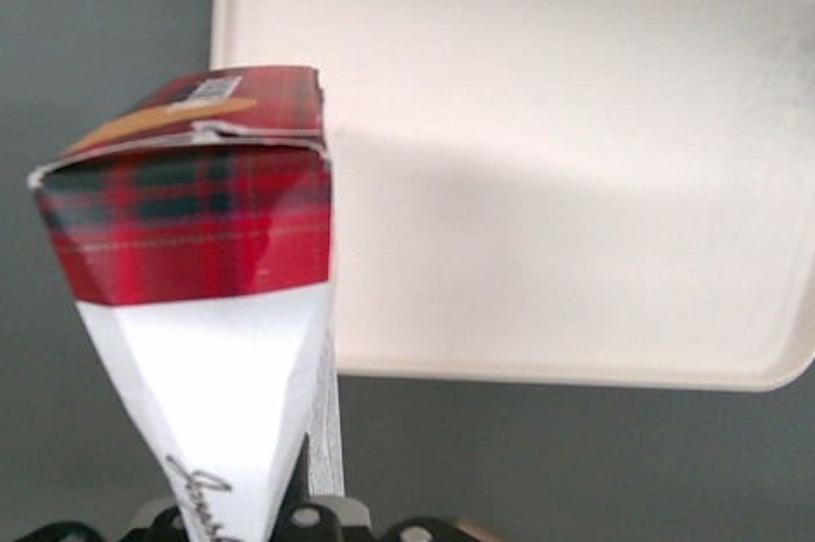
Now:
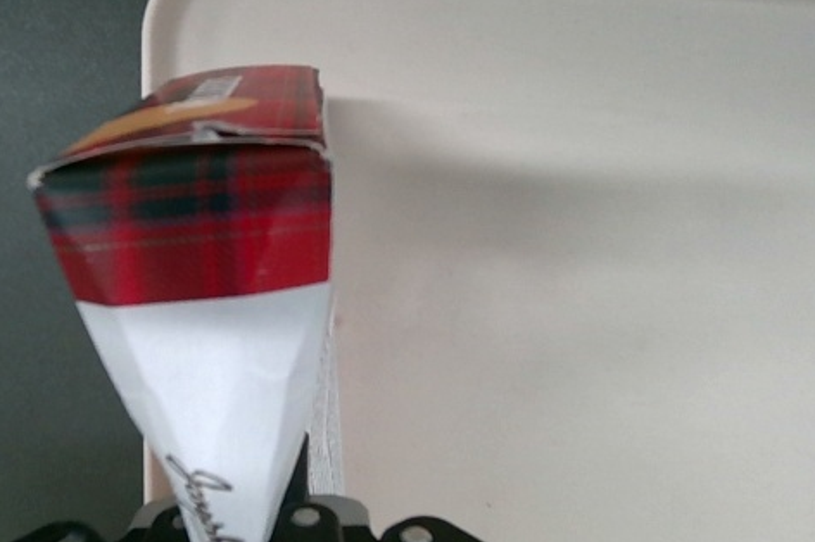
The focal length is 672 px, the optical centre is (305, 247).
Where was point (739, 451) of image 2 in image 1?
[613, 247]
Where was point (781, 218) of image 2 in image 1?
[646, 78]
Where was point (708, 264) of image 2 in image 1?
[595, 108]
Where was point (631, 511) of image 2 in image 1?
[536, 286]
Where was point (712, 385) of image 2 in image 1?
[595, 197]
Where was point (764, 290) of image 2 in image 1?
[633, 130]
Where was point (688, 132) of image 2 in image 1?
[583, 12]
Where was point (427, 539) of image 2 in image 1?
on the gripper
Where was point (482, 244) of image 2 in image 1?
[439, 83]
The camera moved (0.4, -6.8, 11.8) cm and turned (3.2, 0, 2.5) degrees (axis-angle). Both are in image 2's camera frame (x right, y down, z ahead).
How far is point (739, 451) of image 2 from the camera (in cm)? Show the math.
Match in image 1: (613, 247)
Lens distortion: small
Without the rotation = (613, 247) rotated by (-3.2, 0, -2.5) degrees = (614, 271)
Parallax in y = 271 − 451 = -180 px
Pixels from centre = 271 − 247 = 24 px
Depth = (focal length × move down − pixels from centre × move ahead) / parallax = (672 × (-6.8) − 24 × 11.8) / (-180) = (-4569.6 − 283.2) / (-180) = -4852.8 / (-180) = 27.0 cm
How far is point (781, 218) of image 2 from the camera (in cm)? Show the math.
Match in image 1: (646, 78)
Lens distortion: small
Without the rotation = (646, 78) rotated by (-3.2, 0, -2.5) degrees = (635, 103)
Parallax in x = 635 − 781 = -146 px
Pixels from centre = 635 − 305 = 330 px
Depth = (focal length × move right − pixels from centre × move ahead) / parallax = (672 × 0.4 − 330 × 11.8) / (-146) = (268.8 − 3894) / (-146) = -3625.2 / (-146) = 24.8 cm
